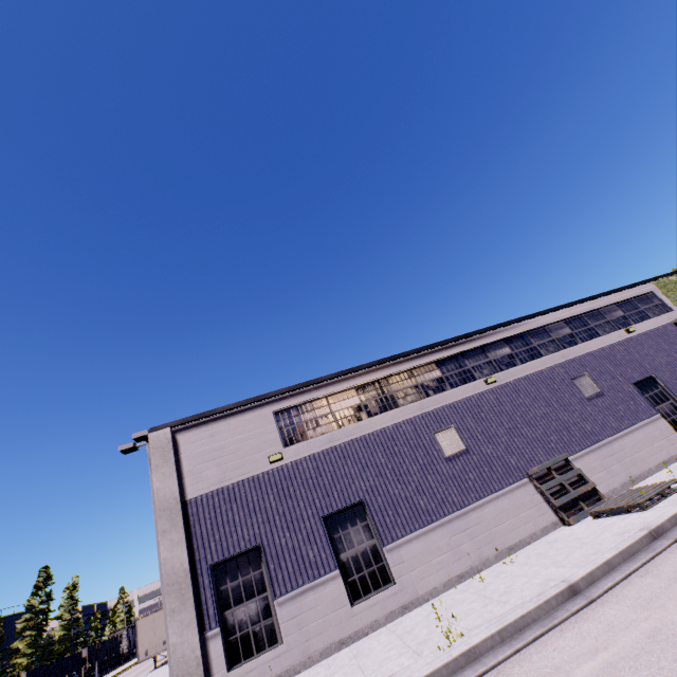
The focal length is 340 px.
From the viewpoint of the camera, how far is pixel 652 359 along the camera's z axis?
1634 cm

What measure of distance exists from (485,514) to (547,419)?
5.03 m

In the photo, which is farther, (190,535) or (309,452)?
(309,452)

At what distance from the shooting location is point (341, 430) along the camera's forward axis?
12648 mm

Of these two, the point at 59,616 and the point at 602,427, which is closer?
the point at 602,427

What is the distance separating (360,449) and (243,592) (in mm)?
5473

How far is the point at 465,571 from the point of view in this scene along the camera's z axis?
34.6 ft

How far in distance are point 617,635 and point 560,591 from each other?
1.76 meters

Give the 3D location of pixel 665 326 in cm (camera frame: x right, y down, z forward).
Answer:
(1715, -64, 1773)

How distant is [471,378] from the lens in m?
14.8

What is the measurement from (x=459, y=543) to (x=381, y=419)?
15.3 ft

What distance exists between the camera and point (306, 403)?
1323cm

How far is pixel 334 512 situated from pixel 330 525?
1.29 feet

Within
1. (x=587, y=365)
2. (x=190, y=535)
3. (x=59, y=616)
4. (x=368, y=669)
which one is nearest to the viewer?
(x=368, y=669)

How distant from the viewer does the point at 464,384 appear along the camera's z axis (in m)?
14.4

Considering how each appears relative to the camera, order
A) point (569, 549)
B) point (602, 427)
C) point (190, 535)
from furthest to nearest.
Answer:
point (602, 427) > point (190, 535) > point (569, 549)

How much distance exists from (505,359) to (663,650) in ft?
40.1

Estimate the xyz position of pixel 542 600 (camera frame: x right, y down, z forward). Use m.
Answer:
(3.91, 5.03, 6.50)

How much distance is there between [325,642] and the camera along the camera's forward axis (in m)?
9.26

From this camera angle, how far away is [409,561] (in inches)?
415

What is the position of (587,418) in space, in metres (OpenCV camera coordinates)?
(10.38, 3.33, 14.11)

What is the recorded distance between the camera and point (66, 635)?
62812 millimetres

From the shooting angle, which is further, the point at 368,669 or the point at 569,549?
the point at 569,549
